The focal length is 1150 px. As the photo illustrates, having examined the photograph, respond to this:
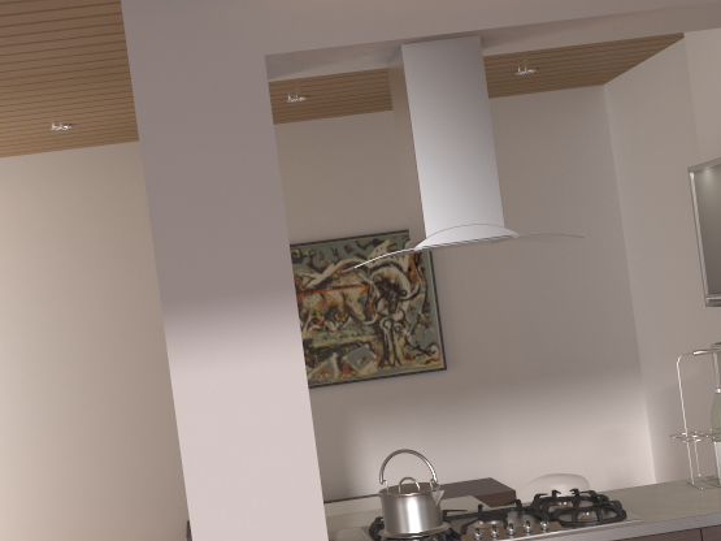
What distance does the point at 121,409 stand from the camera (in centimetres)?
620

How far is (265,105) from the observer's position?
343cm

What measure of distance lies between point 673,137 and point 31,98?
3109 mm

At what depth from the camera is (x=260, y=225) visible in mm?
3414

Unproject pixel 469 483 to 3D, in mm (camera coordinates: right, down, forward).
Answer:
(595, 1165, 6331)

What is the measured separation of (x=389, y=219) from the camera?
21.2ft

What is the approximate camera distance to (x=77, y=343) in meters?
6.18

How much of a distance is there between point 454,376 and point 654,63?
1.95 meters

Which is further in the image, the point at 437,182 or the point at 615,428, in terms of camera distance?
the point at 615,428

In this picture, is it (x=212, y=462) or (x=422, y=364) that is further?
(x=422, y=364)

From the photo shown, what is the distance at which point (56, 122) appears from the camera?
5.42m

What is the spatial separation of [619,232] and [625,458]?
4.18 ft

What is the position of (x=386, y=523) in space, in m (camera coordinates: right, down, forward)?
(0.08, 0.77, 3.50)

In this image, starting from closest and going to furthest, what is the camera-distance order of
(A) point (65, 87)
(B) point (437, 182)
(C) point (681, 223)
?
(B) point (437, 182)
(A) point (65, 87)
(C) point (681, 223)

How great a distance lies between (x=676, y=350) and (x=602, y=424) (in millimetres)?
700

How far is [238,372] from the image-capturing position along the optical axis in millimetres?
3385

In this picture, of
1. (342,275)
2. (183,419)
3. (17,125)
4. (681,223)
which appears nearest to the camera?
(183,419)

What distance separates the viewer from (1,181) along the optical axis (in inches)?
243

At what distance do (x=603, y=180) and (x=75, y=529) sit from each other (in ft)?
11.6

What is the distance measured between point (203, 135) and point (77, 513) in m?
3.40

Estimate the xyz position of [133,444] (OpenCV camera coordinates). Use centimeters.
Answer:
(-124, 95, 620)

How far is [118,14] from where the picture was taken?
3758mm

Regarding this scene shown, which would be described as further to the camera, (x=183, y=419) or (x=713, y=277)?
(x=713, y=277)
